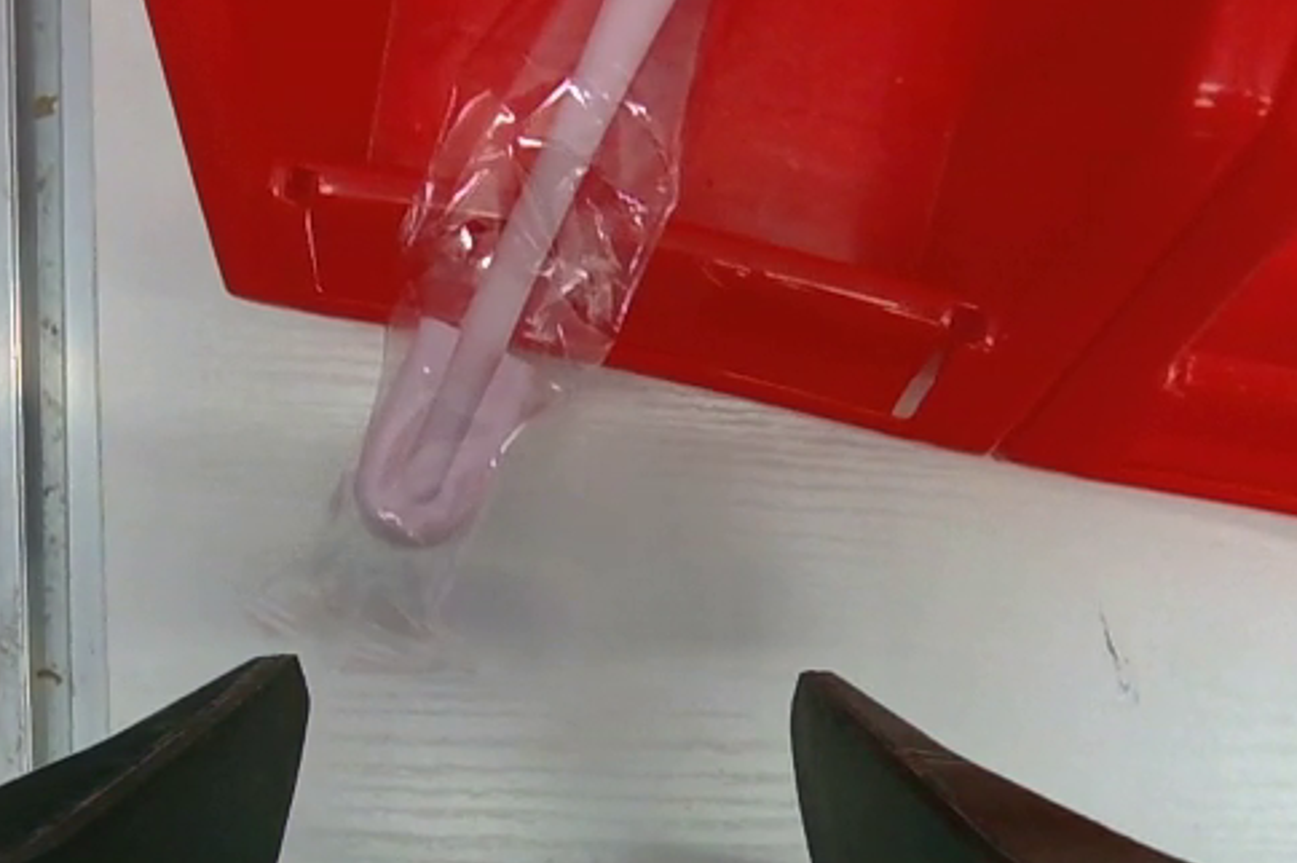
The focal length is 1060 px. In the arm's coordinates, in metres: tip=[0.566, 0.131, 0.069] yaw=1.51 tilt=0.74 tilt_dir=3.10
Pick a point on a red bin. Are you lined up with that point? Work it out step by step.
Red bin: at (853, 103)
Going straight down, the gripper lands at: (560, 621)
Error right in the picture ≈ 0.050 m
Error up in the picture ≈ 0.090 m
Picture right, in the arm's axes = (cos(yaw), sin(yaw)) = (cos(1.51), sin(1.51)) = (0.061, 0.998)
Picture up, in the arm's axes = (-sin(yaw), cos(yaw)) = (-0.998, 0.061)
Move = error right × picture right + error up × picture up = 0.050 × (0.061, 0.998) + 0.090 × (-0.998, 0.061) = (-0.087, 0.055) m
Goal = tip + move = (0.566, 0.131) + (-0.087, 0.055) = (0.479, 0.186) m
Distance to move = √((-0.087)² + 0.055²) = 0.103 m
Lined up (within 0.02 m)? 0.103 ≥ 0.02, so no
